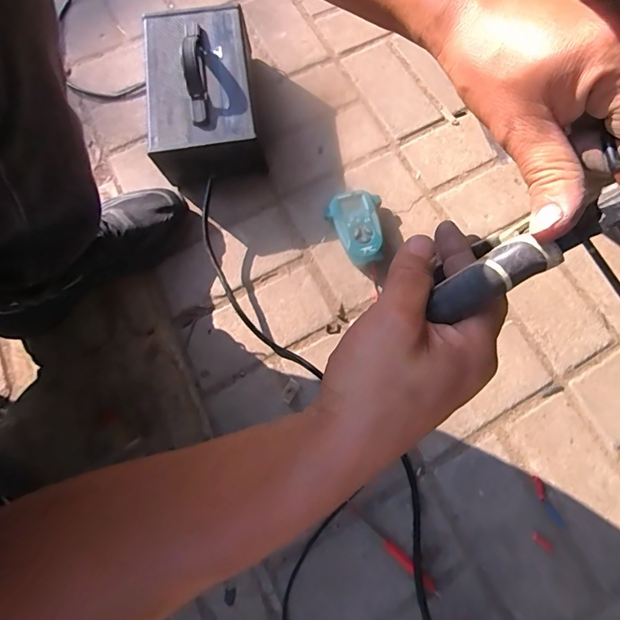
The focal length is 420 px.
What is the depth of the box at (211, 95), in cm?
60.9
